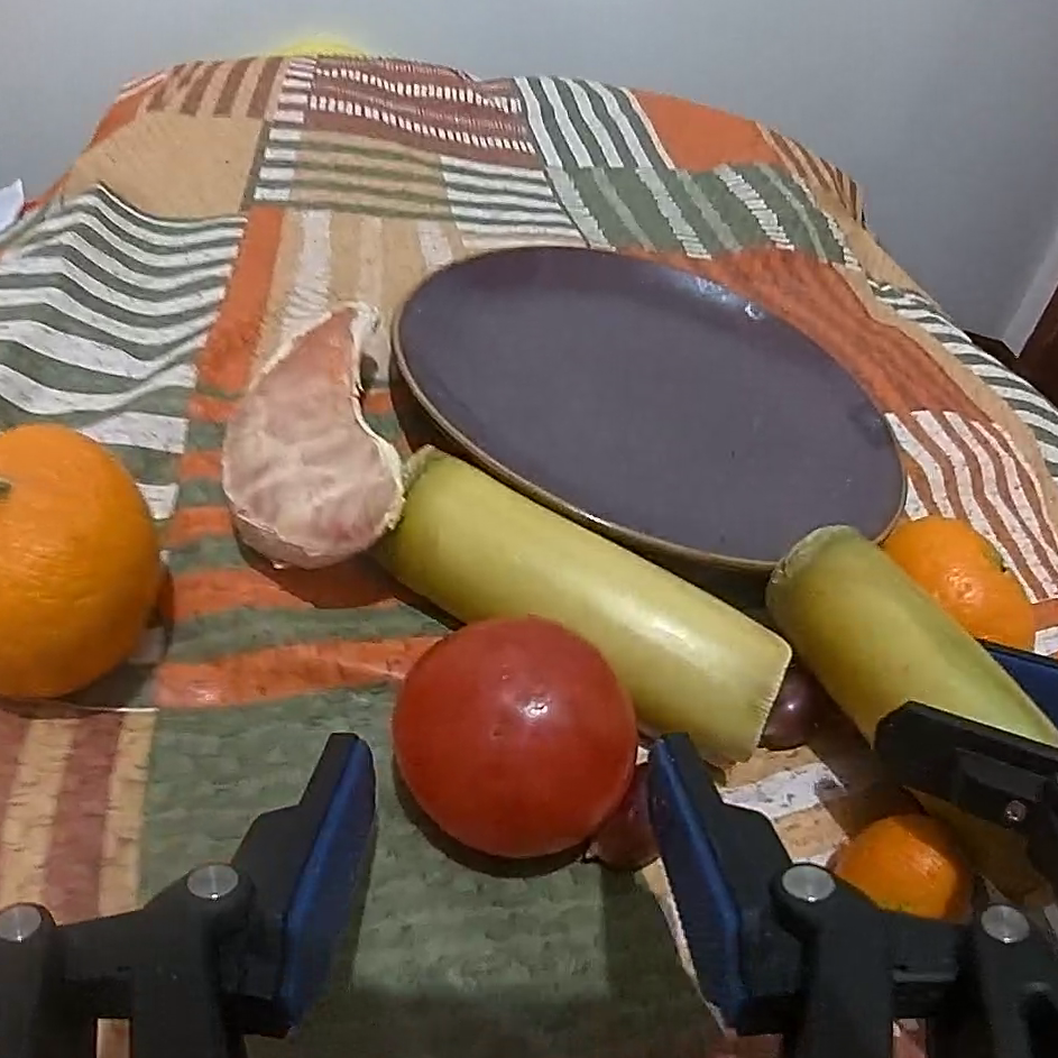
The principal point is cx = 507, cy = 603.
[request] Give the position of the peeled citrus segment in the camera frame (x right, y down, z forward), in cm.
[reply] (-4.9, -2.9, 16.5)
